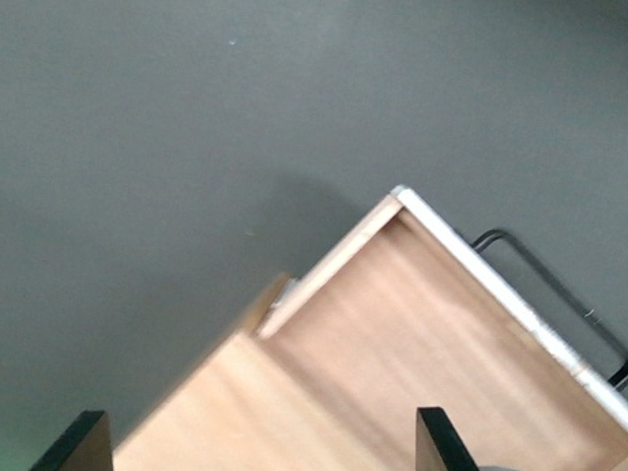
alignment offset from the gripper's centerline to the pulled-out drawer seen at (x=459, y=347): right: 15.0 cm, then down: 5.4 cm
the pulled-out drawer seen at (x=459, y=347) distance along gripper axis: 29.1 cm
